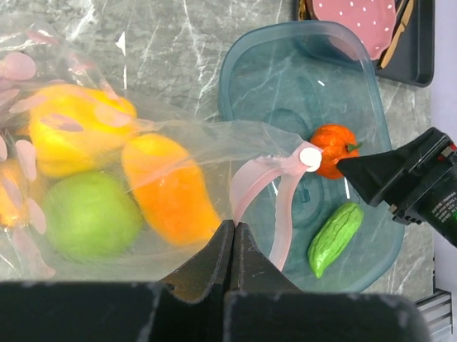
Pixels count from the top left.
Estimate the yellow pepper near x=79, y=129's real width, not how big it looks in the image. 9.4 centimeters
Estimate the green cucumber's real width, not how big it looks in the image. 4.2 centimeters
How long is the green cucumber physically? 11.9 centimeters
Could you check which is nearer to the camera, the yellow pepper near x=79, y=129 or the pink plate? the yellow pepper
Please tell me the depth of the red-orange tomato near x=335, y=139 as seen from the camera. 45.9 centimeters
